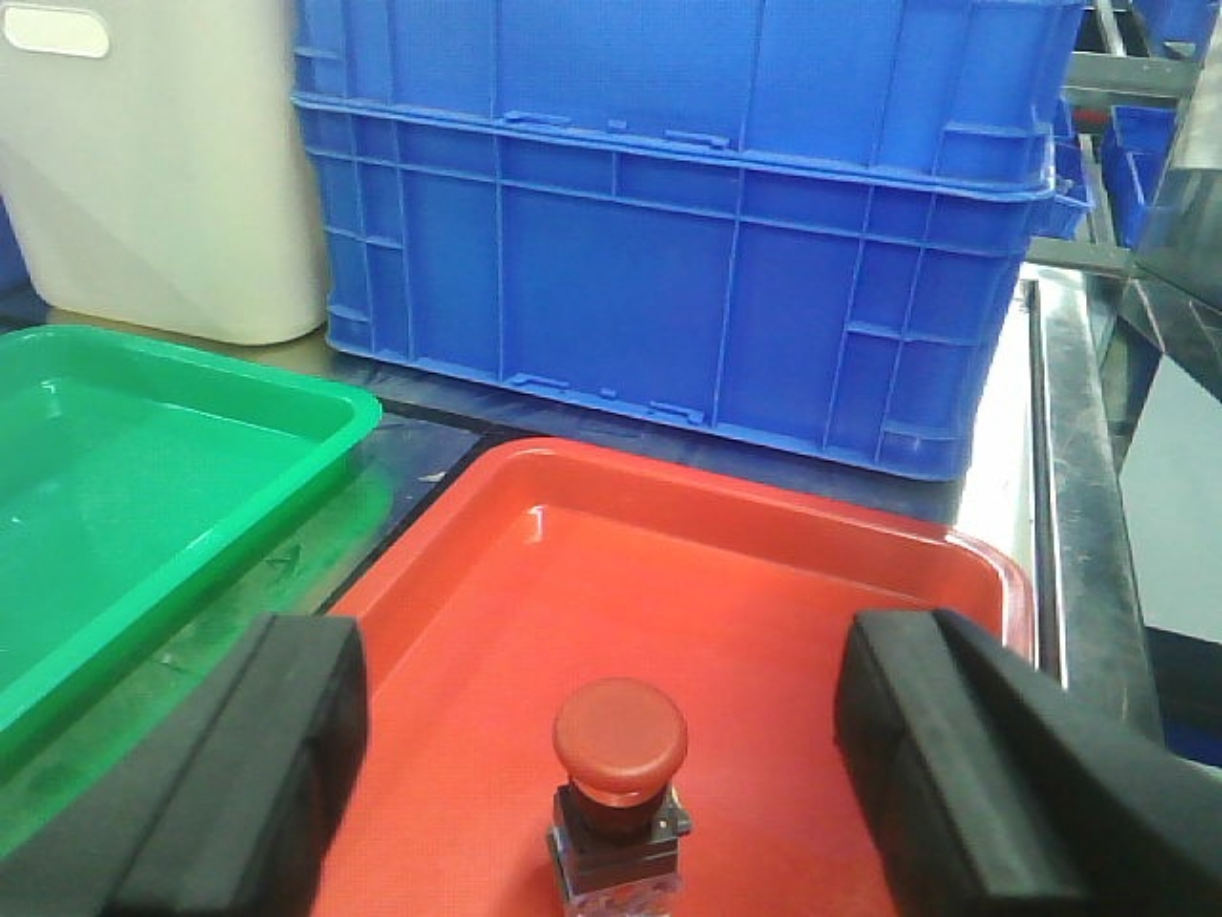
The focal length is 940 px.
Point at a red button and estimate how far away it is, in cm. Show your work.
Location: (621, 734)
Edge pixels: (575, 784), (666, 693)
Span in the image = √((666 - 575)² + (784 - 693)²) = 129 px
True span ≈ 3.7 cm
Depth = focal length · true span / span in the image = 940 · 3.7 / 129 = 27.0 cm
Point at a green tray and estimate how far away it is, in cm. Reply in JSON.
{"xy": [155, 457], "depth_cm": 52.1}
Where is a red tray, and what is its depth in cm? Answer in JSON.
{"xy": [569, 564], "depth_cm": 45.0}
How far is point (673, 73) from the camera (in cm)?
47.5
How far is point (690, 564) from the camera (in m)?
0.453
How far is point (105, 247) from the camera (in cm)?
62.4
